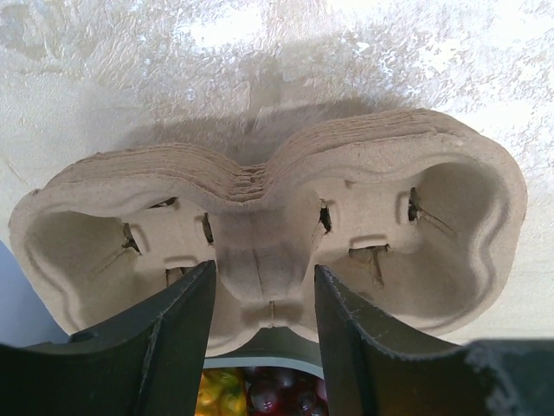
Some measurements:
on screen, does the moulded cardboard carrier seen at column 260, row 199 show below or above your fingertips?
above
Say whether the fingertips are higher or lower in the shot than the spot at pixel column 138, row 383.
higher
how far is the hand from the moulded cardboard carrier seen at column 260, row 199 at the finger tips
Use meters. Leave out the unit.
0.034
